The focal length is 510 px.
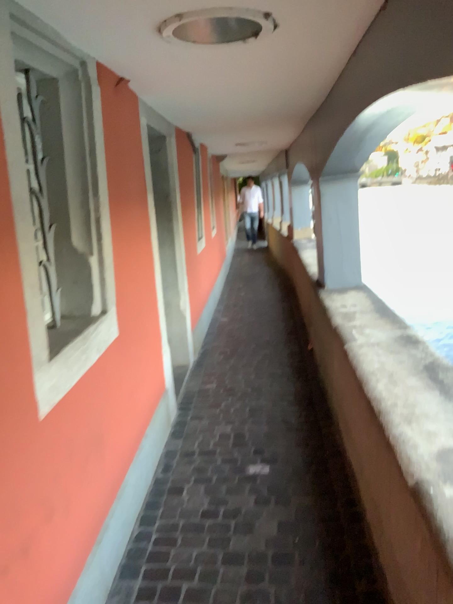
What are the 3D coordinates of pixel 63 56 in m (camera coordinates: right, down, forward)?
(-0.57, -0.83, 1.77)

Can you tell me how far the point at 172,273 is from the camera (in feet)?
13.1

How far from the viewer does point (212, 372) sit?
4133 millimetres

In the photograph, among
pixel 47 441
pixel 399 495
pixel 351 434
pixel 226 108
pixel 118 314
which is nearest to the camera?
pixel 47 441

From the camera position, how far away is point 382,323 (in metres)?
2.90

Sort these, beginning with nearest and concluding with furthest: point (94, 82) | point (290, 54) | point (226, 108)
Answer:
point (94, 82)
point (290, 54)
point (226, 108)

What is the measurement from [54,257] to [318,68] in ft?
4.78

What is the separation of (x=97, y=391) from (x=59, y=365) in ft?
1.10

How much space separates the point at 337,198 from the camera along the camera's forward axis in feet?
12.8

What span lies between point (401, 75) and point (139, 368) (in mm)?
1747

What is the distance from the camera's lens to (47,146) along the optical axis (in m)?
1.93

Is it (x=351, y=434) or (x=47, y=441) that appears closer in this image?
(x=47, y=441)

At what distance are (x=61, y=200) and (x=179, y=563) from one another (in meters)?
1.48

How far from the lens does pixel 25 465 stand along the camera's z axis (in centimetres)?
133

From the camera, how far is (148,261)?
266 centimetres

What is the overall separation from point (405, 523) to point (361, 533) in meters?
0.58

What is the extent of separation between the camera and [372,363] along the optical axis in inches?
89.8

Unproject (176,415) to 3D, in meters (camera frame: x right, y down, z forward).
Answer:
(-0.32, 0.78, 3.30)

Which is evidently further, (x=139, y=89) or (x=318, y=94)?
(x=318, y=94)

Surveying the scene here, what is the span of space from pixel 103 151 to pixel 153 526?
1.65m

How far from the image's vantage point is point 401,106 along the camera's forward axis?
6.38ft

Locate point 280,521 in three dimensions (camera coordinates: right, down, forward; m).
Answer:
(0.24, 0.97, 2.18)

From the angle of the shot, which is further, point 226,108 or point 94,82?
point 226,108
